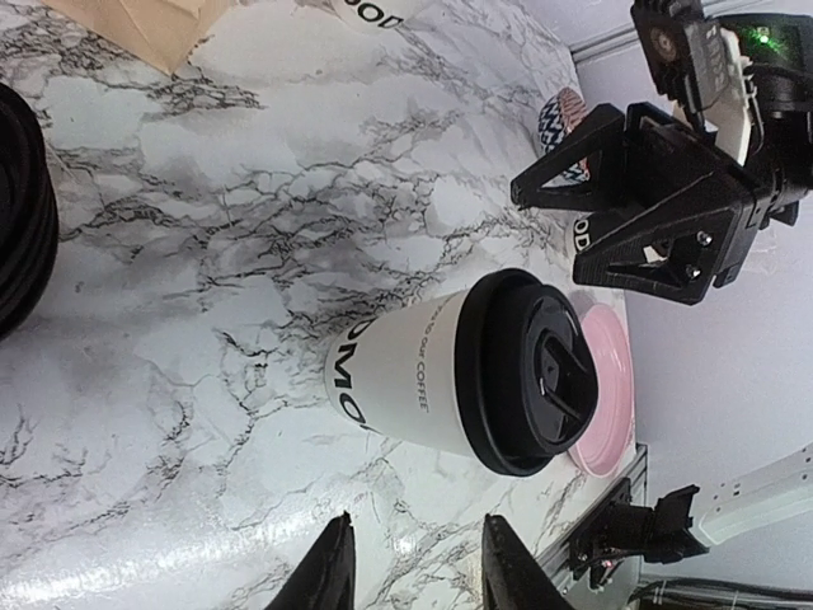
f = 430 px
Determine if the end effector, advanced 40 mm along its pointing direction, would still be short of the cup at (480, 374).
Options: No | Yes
Yes
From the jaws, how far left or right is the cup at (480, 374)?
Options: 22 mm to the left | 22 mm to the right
22 mm to the right
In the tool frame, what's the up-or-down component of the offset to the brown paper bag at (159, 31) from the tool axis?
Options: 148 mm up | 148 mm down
148 mm up
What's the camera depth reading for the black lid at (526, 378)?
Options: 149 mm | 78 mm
149 mm
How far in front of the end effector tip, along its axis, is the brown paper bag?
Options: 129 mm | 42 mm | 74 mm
129 mm
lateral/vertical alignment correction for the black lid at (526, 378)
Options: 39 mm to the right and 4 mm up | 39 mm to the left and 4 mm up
39 mm to the right and 4 mm up
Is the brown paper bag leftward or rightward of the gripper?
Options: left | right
left
